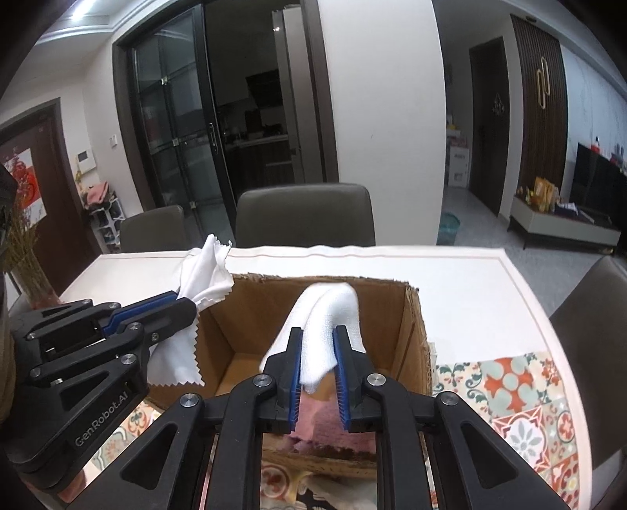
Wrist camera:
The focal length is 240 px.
What is the depth value of the spot at pixel (294, 443)?
A: 0.21 m
B: 0.10 m
Answer: A
Let me know the depth of the spot at pixel (335, 249).
A: 2.42 m
B: 0.53 m
C: 1.14 m
D: 0.25 m
Answer: B
What is the distance between the camera and the spot at pixel (497, 118)?
A: 3.54 m
B: 0.83 m
C: 1.71 m
D: 0.40 m
Answer: C
Estimate the distance from the camera to the spot at pixel (383, 325).
A: 0.10 m
B: 0.15 m
C: 0.23 m
Answer: C
I'd like to know how much farther the spot at pixel (252, 221) is than the spot at pixel (477, 385) from where the camera is.
A: 0.39 m
B: 1.57 m
C: 0.78 m
D: 3.15 m
Answer: A
Estimate the distance from the camera to the spot at pixel (124, 153).
A: 2.14 m
B: 1.25 m
C: 6.21 m
D: 3.64 m
Answer: B
Please determine how far apart the spot at pixel (252, 221) and the spot at pixel (477, 385) are.
A: 1.90 m
B: 0.62 m
C: 3.33 m
D: 1.08 m
Answer: B
